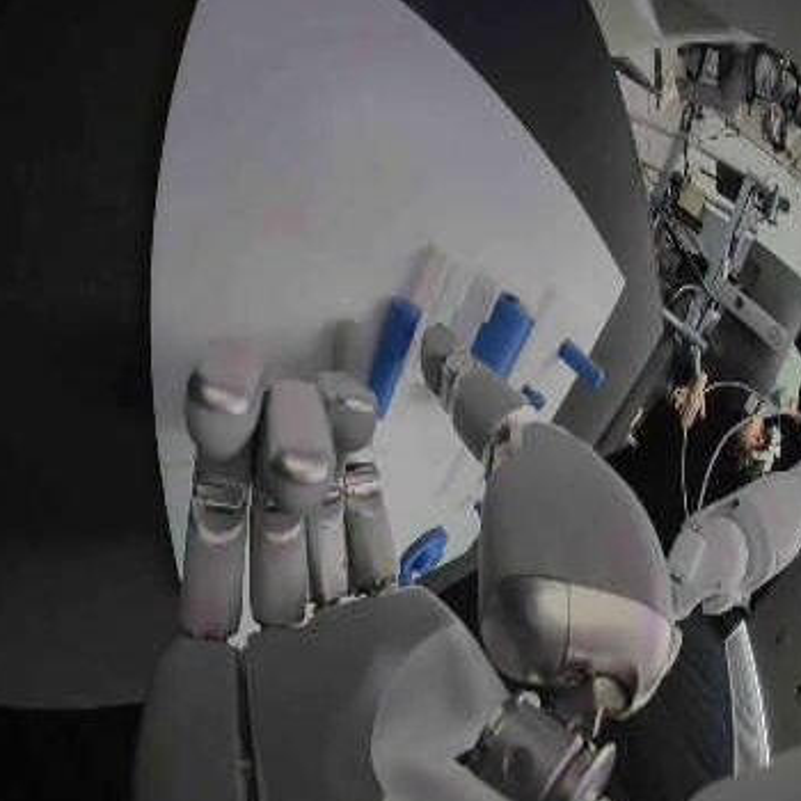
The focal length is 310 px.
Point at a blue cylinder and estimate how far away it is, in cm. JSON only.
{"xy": [502, 335], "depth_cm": 15.7}
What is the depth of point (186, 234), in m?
0.081
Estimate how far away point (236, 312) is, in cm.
10.6
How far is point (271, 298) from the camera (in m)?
0.111
